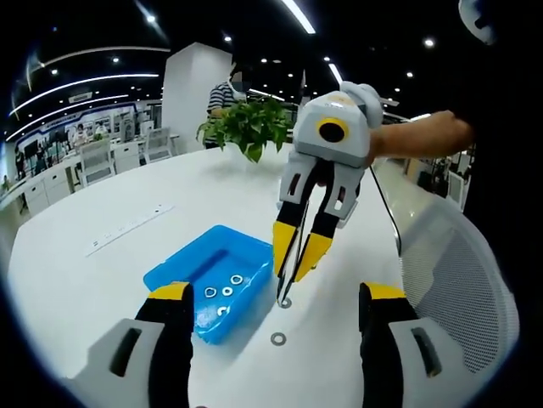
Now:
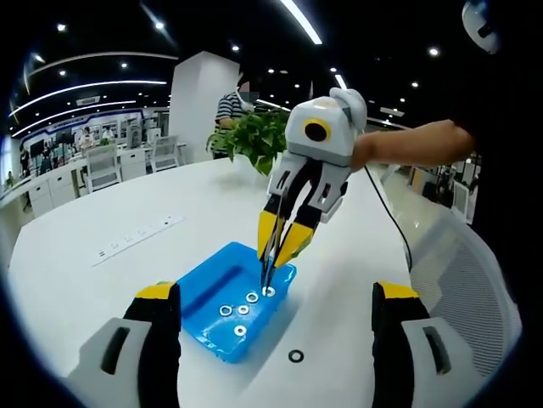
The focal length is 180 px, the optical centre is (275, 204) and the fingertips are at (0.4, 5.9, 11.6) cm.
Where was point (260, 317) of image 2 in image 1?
[243, 299]
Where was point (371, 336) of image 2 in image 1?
[358, 335]
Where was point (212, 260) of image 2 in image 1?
[197, 243]
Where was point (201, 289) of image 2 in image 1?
[187, 272]
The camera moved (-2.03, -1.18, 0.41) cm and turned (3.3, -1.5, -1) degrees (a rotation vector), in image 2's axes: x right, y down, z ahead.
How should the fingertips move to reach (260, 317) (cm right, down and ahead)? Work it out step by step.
Match in image 1: (243, 299)
Lens distortion: too large to triangulate
Depth ≈ 17.7 cm
Right of the camera ≈ -1.6 cm
Down from the camera ≈ 12.9 cm
From the fingertips = (right, down, depth) - fingertips = (-1.6, 12.9, 17.7) - (0.4, 5.9, 11.6) = (-2.0, 7.0, 6.1) cm
Between the fingers? no
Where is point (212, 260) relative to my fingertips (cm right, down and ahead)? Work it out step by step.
Match in image 1: (197, 243)
Lens distortion: too large to triangulate
Depth ≈ 25.4 cm
Right of the camera ≈ -9.6 cm
Down from the camera ≈ 8.5 cm
From the fingertips = (right, down, depth) - fingertips = (-9.6, 8.5, 25.4) - (0.4, 5.9, 11.6) = (-10.0, 2.6, 13.8) cm
Between the fingers? no
